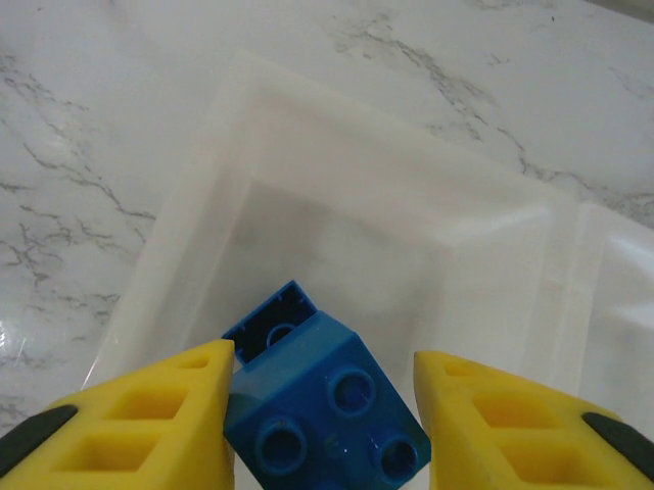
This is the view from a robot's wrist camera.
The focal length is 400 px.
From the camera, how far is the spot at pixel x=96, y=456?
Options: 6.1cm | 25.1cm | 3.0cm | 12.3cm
6.1cm
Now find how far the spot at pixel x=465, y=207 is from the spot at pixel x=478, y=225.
1.0cm.
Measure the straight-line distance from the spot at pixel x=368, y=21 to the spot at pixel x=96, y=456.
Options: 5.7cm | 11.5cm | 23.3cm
23.3cm
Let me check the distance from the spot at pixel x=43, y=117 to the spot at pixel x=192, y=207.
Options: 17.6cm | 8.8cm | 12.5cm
12.5cm
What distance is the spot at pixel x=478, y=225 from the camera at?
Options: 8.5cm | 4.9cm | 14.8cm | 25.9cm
14.8cm
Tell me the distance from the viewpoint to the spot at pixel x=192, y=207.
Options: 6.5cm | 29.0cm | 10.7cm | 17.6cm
10.7cm
